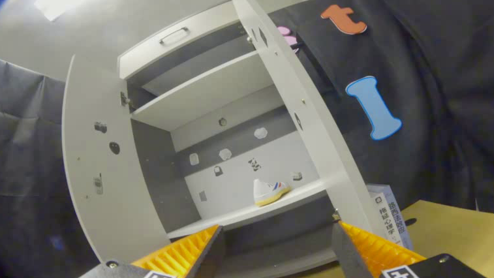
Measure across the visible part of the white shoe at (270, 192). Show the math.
Real size ~ 8.6 cm
Edge pixels: (254, 192), (286, 192)
Size in the image = 286 - 254 = 32 px
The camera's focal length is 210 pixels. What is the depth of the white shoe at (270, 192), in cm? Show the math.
Distance from the camera = focal length * real size / size in the image = 210 * 8.6 / 32 = 56.4 cm
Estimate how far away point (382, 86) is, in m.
0.850
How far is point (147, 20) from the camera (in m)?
1.469
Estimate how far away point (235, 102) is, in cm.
84.9
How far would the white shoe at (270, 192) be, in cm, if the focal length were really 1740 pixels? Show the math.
Distance from the camera = focal length * real size / size in the image = 1740 * 8.6 / 32 = 467.6 cm
